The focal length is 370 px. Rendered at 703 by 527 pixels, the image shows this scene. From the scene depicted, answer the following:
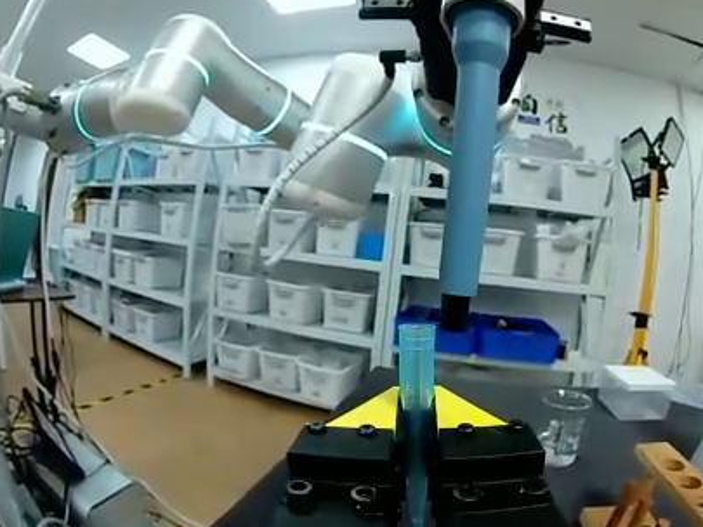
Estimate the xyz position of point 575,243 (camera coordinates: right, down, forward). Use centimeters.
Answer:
(110.6, -9.9, 158.0)

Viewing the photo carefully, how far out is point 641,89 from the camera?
1.87 meters

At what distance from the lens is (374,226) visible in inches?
95.40

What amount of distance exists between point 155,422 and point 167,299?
1.06m

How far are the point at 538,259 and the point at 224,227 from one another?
1.83 metres

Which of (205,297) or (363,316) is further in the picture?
(205,297)

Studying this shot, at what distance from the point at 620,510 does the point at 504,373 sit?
1961 millimetres

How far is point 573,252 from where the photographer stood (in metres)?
1.60

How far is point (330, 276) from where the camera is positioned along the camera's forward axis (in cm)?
256.0

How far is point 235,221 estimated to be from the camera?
2163 mm

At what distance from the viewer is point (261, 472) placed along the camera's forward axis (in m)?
1.41

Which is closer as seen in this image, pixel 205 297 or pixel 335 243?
pixel 335 243

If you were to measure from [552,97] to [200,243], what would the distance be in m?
2.73

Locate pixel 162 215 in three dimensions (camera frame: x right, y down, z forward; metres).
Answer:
(-1.436, -0.342, 2.479)

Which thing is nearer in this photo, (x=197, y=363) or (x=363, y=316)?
(x=363, y=316)

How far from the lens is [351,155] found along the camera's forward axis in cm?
35.4

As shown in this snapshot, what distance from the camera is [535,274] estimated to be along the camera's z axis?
5.656 feet

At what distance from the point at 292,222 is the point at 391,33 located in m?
1.60

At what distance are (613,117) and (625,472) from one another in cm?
261.0

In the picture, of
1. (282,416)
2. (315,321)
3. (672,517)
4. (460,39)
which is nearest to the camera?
(460,39)

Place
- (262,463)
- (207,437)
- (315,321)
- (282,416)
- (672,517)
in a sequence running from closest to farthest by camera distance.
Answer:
(672,517) < (262,463) < (207,437) < (282,416) < (315,321)

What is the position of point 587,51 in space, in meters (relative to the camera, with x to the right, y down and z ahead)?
(1.603, -1.542, 1.880)

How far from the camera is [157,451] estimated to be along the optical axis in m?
1.38
